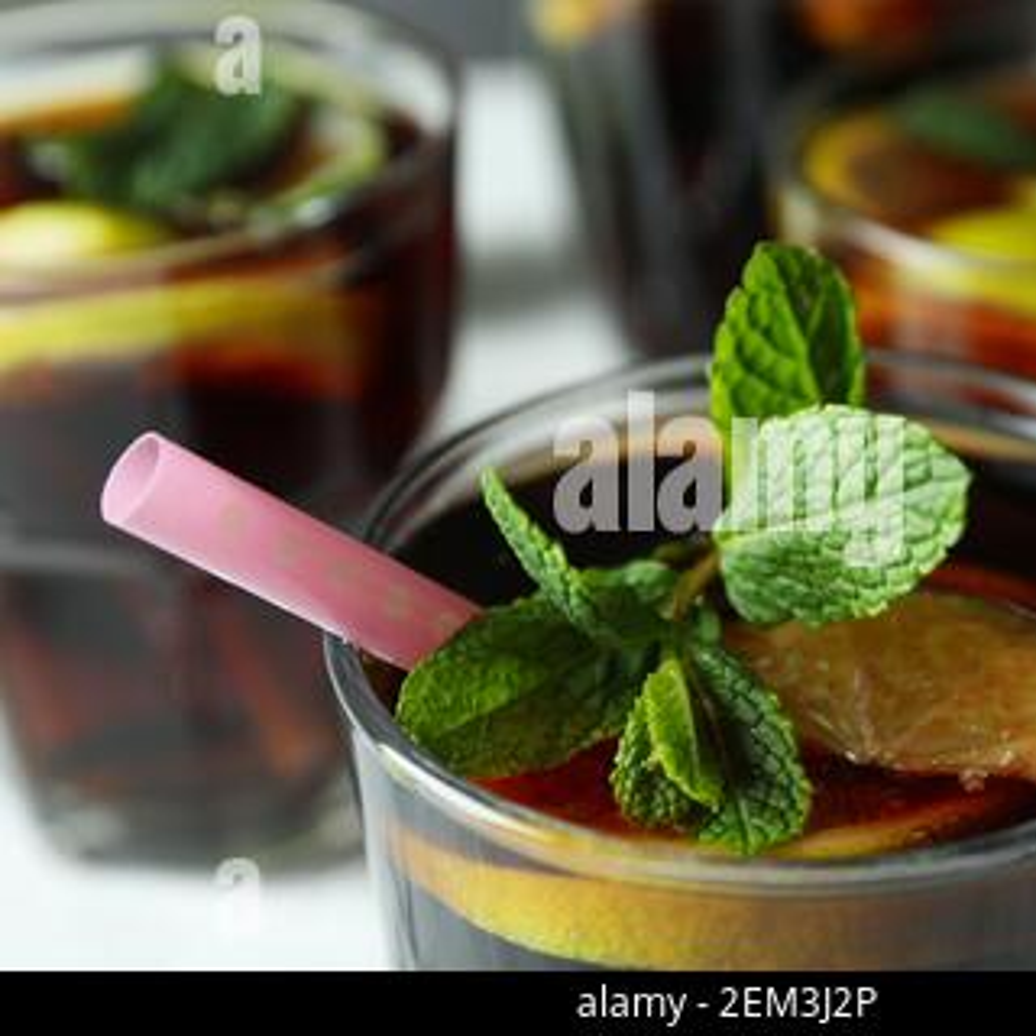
> For my lab report, what is the width of the mint sprig at 665,616 (millimeters)?
A grasp on the mint sprig at 665,616 requires a jaw opening of about 51 mm.
> What's the camera depth reading for the mint sprig at 665,616 (millimeters)?
The z-distance from the camera to the mint sprig at 665,616 is 419 mm.
> The pink straw at 280,551 — how wide is it in reality (millimeters)?
The span of the pink straw at 280,551 from edge to edge is 8 mm.
